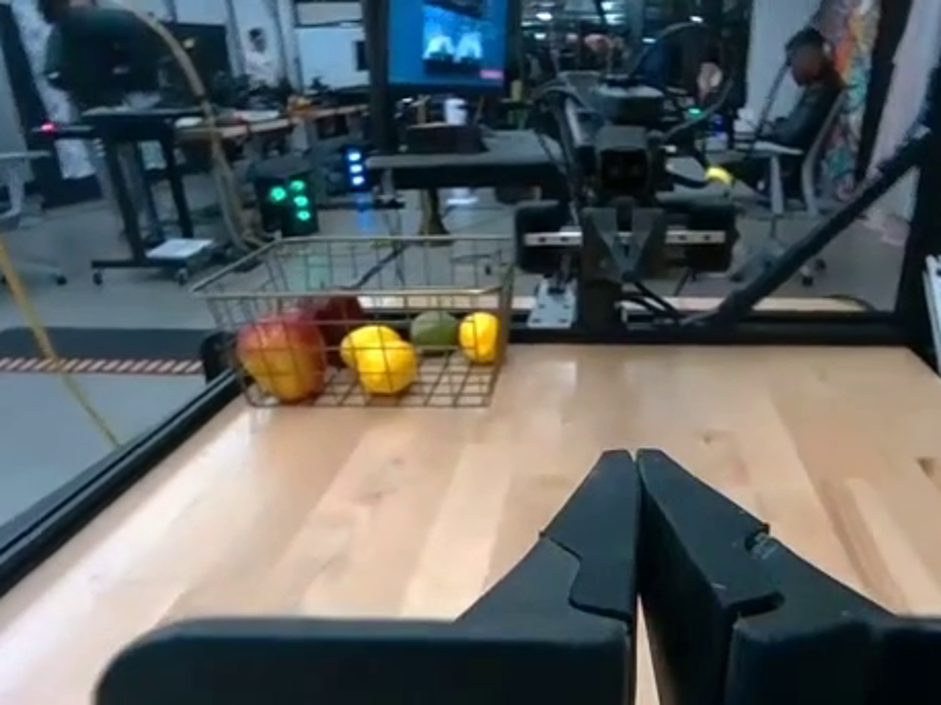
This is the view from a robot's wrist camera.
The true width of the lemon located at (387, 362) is 2 inches.
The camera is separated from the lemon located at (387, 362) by 26 inches.
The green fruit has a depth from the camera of 29 inches.
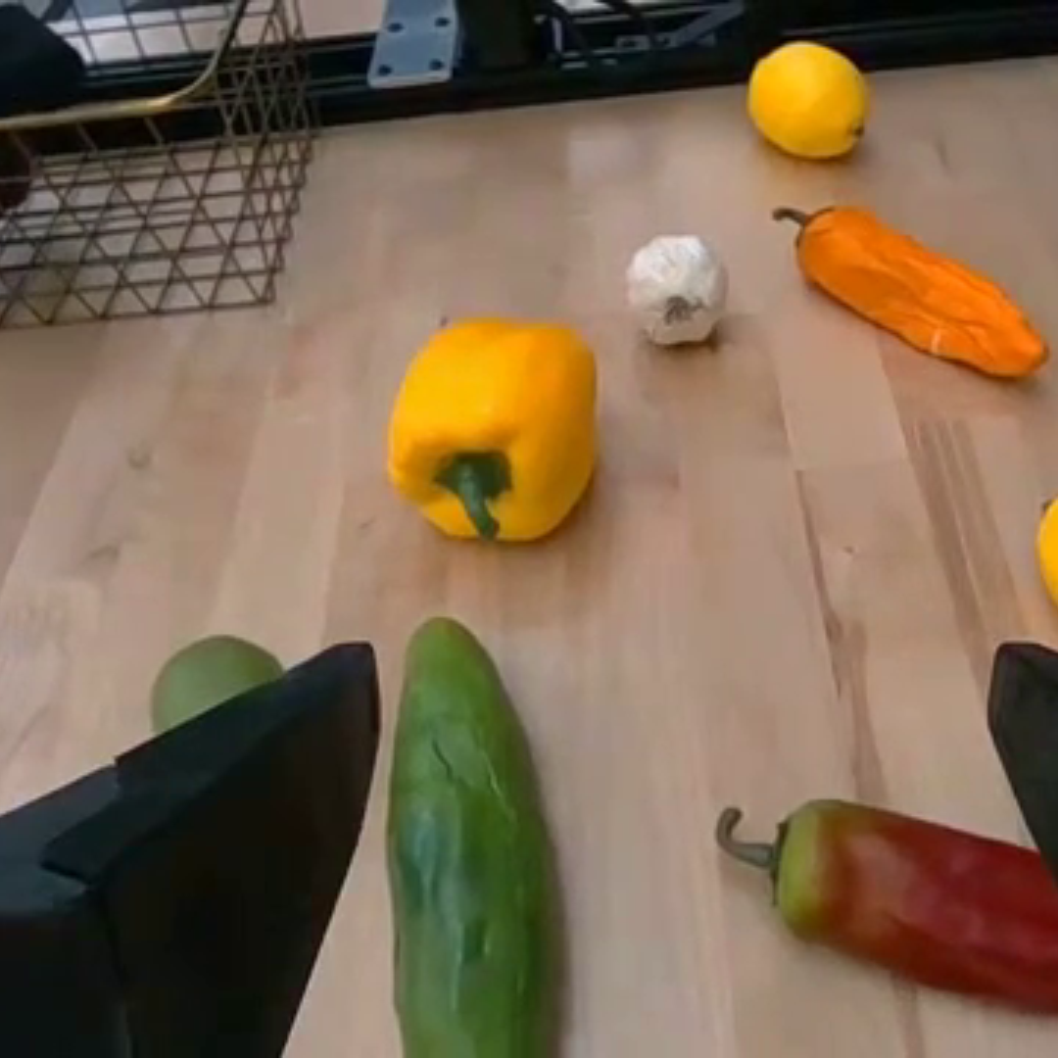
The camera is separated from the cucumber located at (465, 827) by 11 inches.
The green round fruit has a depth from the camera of 12 inches.
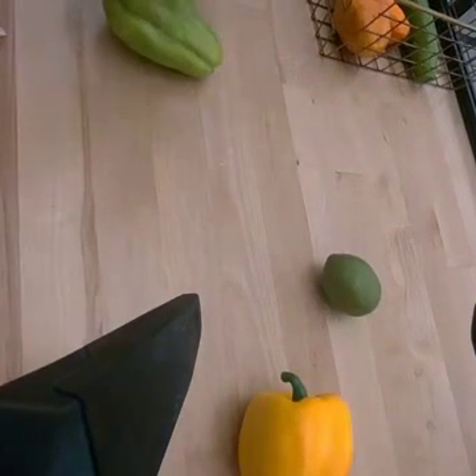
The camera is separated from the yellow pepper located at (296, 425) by 11 inches.
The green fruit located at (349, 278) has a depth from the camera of 15 inches.
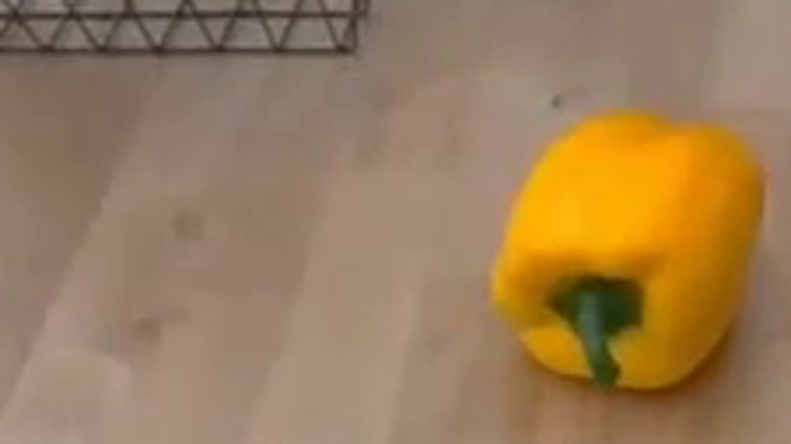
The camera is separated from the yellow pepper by 13 inches.
